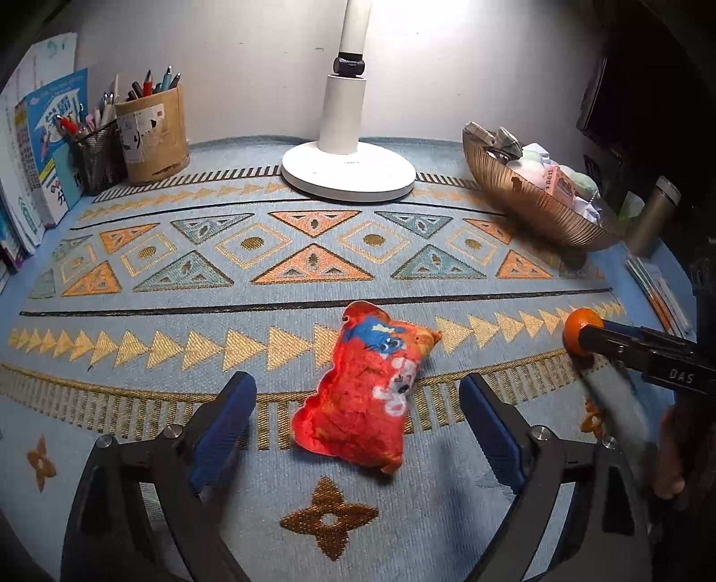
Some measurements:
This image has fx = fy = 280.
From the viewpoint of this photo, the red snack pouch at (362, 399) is 0.12 meters away.
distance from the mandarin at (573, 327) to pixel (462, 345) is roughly 0.11 meters
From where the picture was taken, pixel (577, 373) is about 0.16 meters away.
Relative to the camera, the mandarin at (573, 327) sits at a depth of 0.17 meters.
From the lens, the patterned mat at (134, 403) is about 0.11 meters away.
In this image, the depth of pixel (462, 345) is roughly 0.17 meters.
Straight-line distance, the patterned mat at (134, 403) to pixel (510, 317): 0.27 meters.
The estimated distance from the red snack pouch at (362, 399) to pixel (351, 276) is 0.10 meters.
